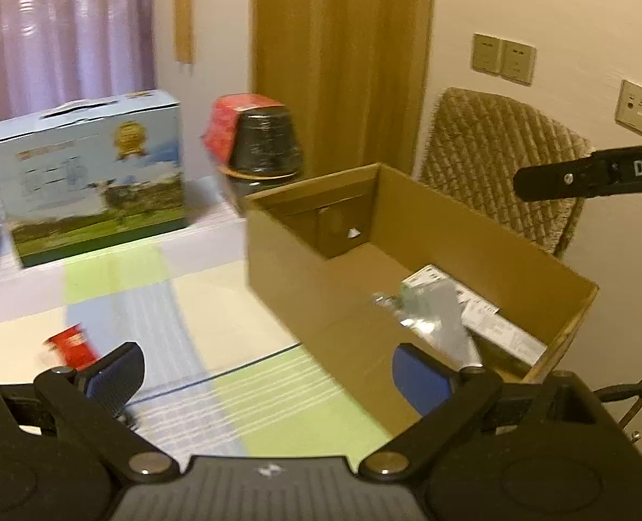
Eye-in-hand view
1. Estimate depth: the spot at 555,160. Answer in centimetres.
70 cm from the camera.
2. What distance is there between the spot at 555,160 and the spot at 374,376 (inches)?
I get 25 in.
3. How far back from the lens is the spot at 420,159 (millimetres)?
Somewhere near 1062 mm.
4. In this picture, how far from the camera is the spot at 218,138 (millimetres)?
Somewhere near 601 mm.
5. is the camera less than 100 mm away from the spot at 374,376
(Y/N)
N.
